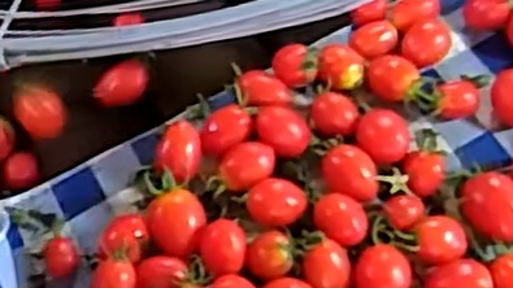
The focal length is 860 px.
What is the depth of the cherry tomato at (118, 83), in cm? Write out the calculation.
Edge pixels: (96, 83), (148, 83)
Real size ≈ 3.3 cm
Apparent size = 148 - 96 = 52 px
Distance from the camera = focal length × real size / apparent size = 860 × 3.3 / 52 = 54.6 cm
